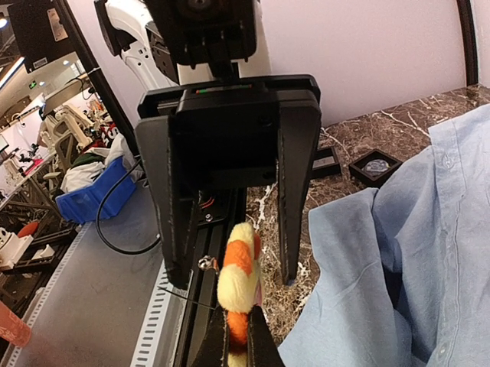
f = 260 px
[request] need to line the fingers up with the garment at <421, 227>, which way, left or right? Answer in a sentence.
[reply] In this image, the garment at <421, 227> sits on the gripper's right.
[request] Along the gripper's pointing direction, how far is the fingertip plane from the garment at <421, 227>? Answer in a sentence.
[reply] Ignoring sideways offset, the garment at <421, 227> is ahead of the fingertips along the gripper's pointing direction by 9.2 cm.
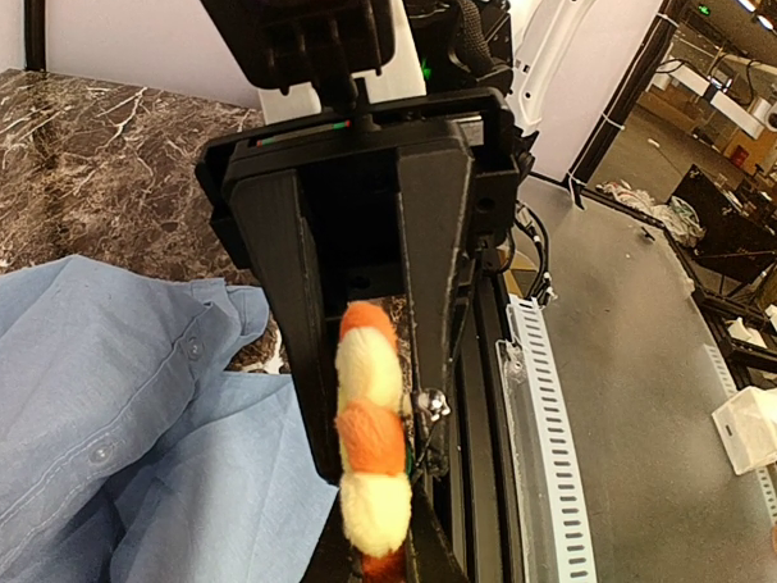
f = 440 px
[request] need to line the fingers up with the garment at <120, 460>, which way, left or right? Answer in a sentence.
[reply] In this image, the garment sits on the gripper's left.
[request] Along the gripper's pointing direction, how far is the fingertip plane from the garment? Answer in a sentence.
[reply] Ignoring sideways offset, the garment is ahead of the fingertips along the gripper's pointing direction by 5.6 cm.
